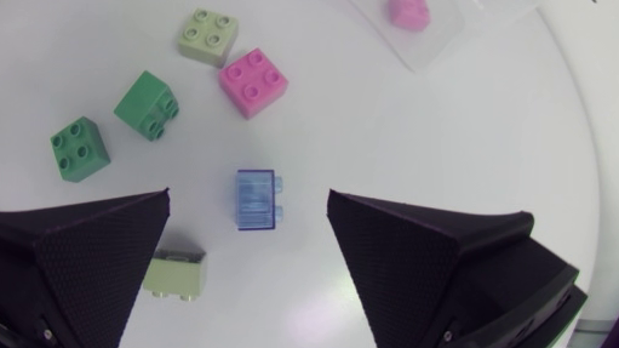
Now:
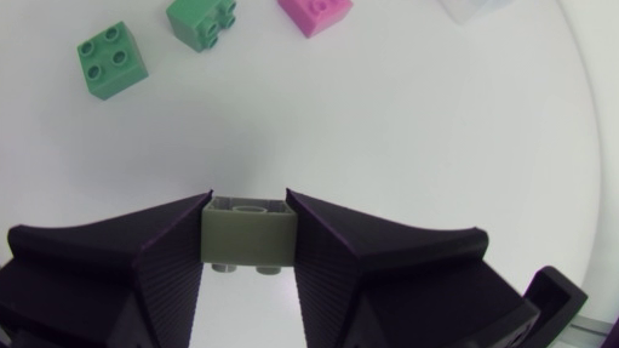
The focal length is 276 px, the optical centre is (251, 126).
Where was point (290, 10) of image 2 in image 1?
[229, 94]
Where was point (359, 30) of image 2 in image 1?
[300, 103]
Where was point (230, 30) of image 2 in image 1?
[176, 119]
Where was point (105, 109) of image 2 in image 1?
[79, 190]
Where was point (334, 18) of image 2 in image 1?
[271, 98]
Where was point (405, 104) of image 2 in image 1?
[349, 171]
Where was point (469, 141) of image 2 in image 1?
[426, 194]
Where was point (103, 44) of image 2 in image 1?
[69, 138]
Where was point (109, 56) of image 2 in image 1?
[74, 150]
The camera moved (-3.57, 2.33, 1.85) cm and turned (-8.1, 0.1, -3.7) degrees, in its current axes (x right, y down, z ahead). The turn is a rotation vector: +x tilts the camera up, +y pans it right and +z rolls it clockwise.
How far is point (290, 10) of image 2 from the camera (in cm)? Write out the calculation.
In image 1: (229, 94)
Lens distortion: too large to triangulate
Depth by eye: about 15.5 cm
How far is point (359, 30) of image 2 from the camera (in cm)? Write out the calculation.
In image 1: (300, 103)
Lens distortion: too large to triangulate
Depth by eye: about 16.3 cm
